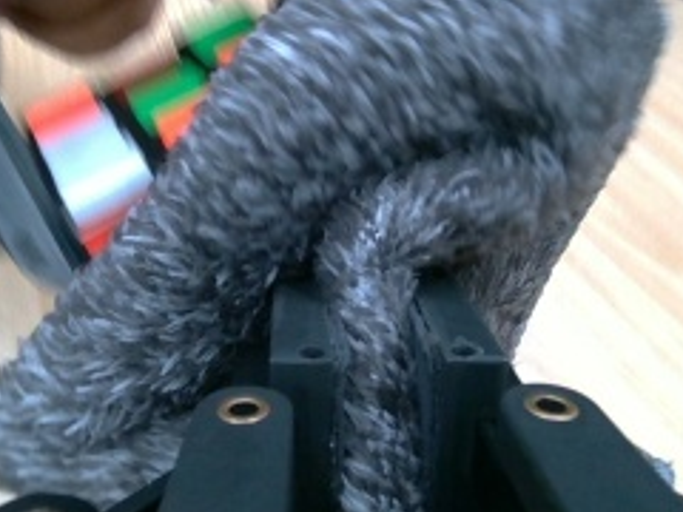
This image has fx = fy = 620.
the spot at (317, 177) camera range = 0.081 m
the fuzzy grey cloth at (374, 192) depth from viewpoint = 0.082 m
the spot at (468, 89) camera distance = 0.080 m
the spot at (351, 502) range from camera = 0.076 m
